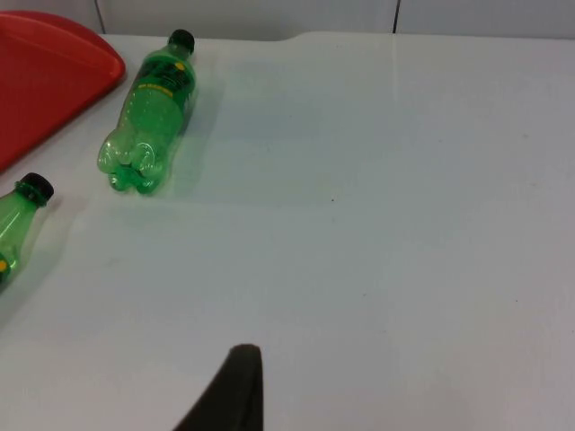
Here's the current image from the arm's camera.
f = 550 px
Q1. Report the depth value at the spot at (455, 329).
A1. 17.1 inches.

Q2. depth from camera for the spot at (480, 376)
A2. 16.0 inches.

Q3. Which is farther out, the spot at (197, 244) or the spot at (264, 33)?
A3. The spot at (264, 33).

